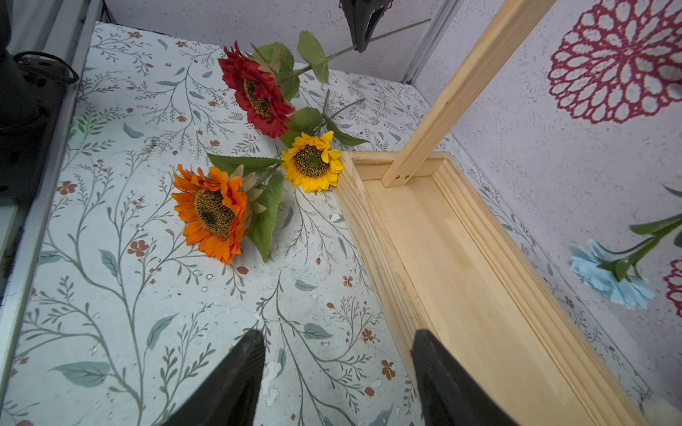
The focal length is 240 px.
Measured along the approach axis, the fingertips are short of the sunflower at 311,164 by 262mm.
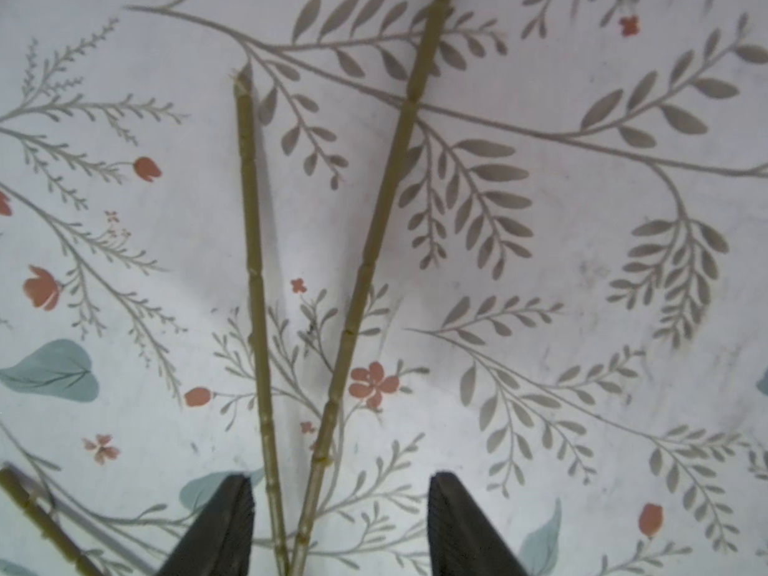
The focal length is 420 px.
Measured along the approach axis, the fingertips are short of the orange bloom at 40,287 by 40mm.
